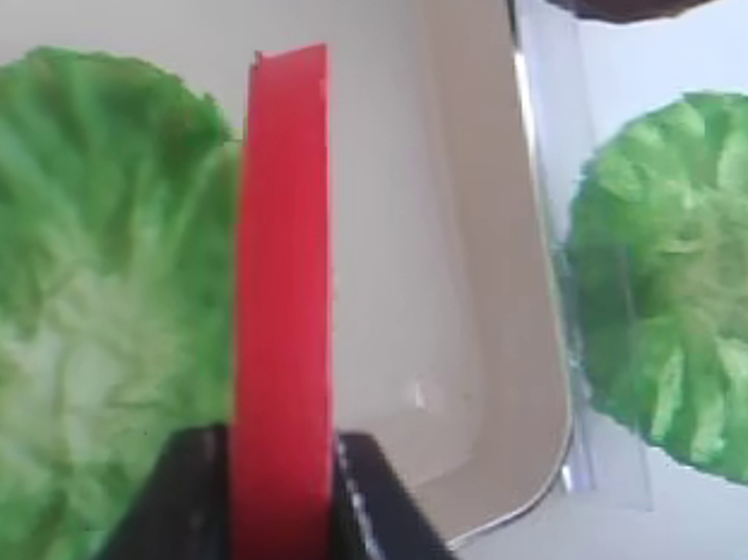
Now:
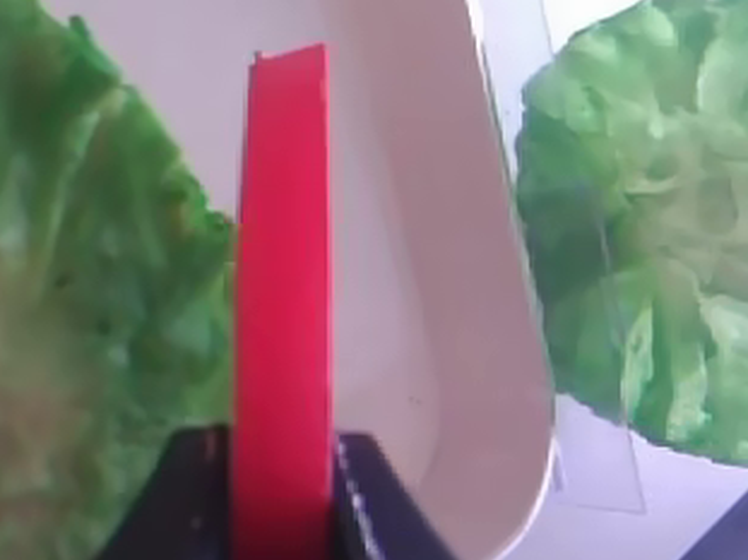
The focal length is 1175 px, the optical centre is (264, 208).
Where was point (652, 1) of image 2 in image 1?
[686, 99]
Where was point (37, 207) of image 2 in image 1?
[170, 215]
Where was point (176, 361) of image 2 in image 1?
hidden
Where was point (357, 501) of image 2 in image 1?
on the gripper
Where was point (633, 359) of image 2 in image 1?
[666, 391]
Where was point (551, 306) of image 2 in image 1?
[589, 334]
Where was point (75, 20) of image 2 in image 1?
[207, 96]
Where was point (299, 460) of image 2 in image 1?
moved
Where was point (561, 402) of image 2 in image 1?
[598, 418]
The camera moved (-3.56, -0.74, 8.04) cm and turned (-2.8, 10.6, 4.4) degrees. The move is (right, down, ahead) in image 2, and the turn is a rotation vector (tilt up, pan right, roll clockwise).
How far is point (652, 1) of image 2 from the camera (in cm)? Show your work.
In image 1: (686, 99)
Lens distortion: small
Corrected for the turn = (686, 99) rotated by (2.8, -10.6, -4.4) degrees = (444, 24)
Parallax in x = 444 - 652 = -208 px
Pixels from centre = 444 - 264 = 180 px
Depth = (focal length · move right - pixels from centre · move ahead) / parallax = (1175 · (-3.56) - 180 · 8.04) / (-208) = (-4183 - 1447.2) / (-208) = -5630.2 / (-208) = 27.1 cm
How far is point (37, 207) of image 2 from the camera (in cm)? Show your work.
In image 1: (170, 215)
Lens distortion: small
Corrected for the turn = (170, 215) rotated by (2.8, -10.6, -4.4) degrees = (-56, 173)
Parallax in x = -56 - 37 = -93 px
Pixels from centre = -56 - 264 = -320 px
Depth = (focal length · move right - pixels from centre · move ahead) / parallax = (1175 · (-3.56) - (-320) · 8.04) / (-93) = (-4183 - (-2572.8)) / (-93) = -1610.2 / (-93) = 17.3 cm
